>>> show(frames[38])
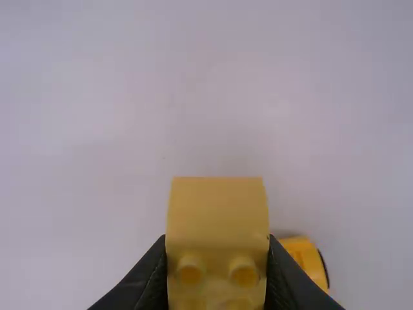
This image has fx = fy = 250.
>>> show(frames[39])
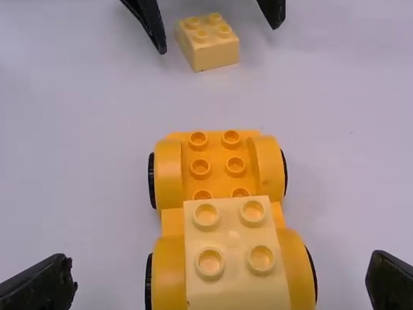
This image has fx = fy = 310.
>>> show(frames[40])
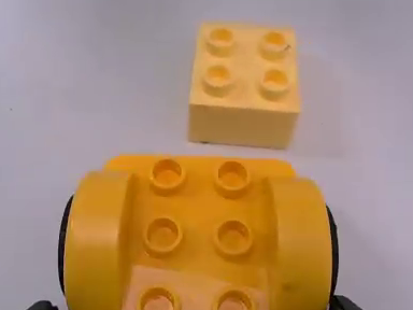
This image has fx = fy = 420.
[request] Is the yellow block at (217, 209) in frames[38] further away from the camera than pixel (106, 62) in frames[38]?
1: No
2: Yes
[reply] 1
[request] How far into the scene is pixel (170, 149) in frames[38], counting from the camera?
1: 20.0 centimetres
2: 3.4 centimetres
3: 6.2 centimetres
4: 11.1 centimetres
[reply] 1
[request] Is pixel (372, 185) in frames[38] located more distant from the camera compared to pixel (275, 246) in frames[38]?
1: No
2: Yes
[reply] 2
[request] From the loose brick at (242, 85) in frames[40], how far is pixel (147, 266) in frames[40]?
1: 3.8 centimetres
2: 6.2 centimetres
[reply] 2
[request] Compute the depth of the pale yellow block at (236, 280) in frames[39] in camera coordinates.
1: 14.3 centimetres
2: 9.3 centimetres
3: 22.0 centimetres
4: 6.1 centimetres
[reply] 2
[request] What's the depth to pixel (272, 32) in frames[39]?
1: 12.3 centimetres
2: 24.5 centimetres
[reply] 2
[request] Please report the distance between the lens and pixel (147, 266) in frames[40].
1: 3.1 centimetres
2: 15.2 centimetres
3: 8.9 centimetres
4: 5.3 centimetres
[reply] 3
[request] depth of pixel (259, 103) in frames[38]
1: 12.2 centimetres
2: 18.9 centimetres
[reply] 2
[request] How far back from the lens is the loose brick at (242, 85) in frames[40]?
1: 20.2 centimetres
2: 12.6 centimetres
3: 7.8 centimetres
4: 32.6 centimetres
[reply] 2
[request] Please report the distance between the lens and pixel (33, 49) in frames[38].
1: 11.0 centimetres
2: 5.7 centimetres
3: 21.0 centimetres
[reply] 3
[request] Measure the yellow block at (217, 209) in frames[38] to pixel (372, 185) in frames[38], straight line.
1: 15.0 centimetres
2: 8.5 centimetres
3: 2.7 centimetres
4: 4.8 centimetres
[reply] 1
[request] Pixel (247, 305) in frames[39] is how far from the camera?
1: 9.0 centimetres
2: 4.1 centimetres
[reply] 1
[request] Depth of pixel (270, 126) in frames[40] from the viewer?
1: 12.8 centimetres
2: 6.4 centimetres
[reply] 1
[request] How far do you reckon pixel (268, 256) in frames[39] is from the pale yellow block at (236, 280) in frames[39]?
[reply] 1.3 centimetres
